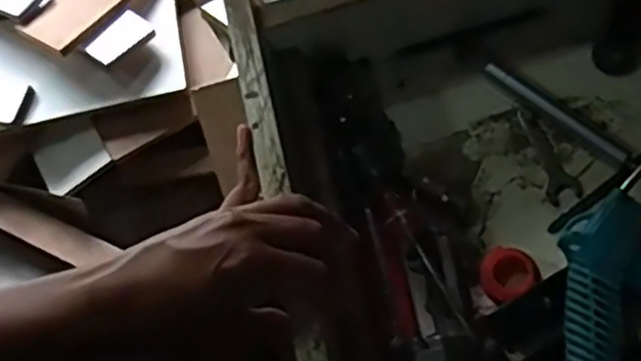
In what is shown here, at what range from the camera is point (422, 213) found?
0.530 m

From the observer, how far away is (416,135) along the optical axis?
554 millimetres

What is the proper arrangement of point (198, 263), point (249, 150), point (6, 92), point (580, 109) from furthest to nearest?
point (6, 92) → point (580, 109) → point (249, 150) → point (198, 263)

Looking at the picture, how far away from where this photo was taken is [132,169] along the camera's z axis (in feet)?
4.031

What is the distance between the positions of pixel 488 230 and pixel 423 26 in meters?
0.164

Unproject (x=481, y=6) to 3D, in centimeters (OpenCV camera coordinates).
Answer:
(12.2, -13.2, 55.7)

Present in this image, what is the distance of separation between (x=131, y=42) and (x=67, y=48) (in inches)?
3.73

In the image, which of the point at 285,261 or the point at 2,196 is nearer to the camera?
the point at 285,261

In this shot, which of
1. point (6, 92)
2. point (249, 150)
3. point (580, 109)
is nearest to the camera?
point (249, 150)

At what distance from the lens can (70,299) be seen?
1.322ft

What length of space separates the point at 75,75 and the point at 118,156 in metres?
0.144

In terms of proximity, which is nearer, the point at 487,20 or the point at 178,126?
the point at 487,20

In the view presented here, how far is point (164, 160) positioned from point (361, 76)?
722mm

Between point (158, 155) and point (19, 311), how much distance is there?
2.762 ft

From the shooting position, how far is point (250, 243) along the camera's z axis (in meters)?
0.401

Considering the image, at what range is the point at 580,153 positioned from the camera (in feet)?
1.700

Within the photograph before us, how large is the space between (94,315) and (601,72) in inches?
15.06

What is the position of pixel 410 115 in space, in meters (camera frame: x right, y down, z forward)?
(0.068, -0.049, 0.557)

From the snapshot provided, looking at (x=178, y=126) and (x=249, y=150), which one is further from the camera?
(x=178, y=126)

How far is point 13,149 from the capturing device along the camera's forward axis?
1212mm

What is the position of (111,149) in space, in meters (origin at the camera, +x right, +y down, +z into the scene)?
(-0.334, -0.050, 1.216)

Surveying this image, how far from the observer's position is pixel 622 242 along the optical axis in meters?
0.463

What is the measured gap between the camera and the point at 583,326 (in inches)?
17.87
